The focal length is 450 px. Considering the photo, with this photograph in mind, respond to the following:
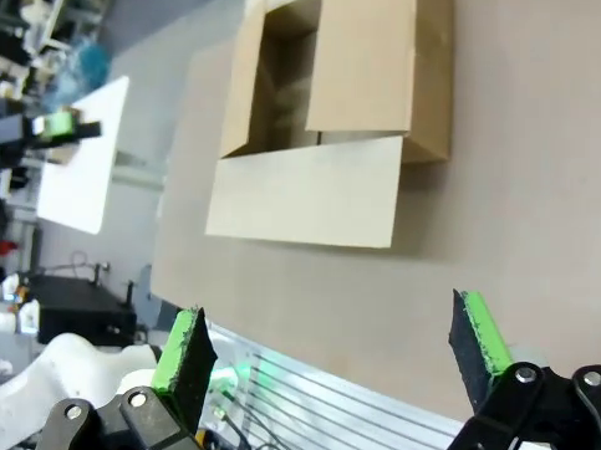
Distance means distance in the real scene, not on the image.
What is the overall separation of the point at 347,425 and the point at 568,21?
72.1 cm

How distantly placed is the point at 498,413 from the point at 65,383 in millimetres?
822

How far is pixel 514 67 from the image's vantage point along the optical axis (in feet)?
1.598

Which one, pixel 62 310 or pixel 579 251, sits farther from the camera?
pixel 62 310

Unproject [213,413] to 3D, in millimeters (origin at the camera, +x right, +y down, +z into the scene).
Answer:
(-194, 418, 938)

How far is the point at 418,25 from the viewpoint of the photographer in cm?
47.8

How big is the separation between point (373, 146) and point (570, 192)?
22.5 cm

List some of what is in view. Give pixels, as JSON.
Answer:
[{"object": "box", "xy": [336, 137]}]

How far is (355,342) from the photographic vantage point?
2.001 ft

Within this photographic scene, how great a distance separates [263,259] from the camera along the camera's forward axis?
0.767m

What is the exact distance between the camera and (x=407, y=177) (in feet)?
1.914

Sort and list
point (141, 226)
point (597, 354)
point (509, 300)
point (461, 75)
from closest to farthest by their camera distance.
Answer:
point (597, 354) < point (509, 300) < point (461, 75) < point (141, 226)

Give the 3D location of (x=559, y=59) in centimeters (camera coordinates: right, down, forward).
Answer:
(30.2, -19.2, 44.5)

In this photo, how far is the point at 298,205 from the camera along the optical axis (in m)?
0.559

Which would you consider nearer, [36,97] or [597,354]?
[597,354]

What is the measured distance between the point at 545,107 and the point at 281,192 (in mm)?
343

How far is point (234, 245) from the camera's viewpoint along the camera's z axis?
828 millimetres

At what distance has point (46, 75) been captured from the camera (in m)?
4.007
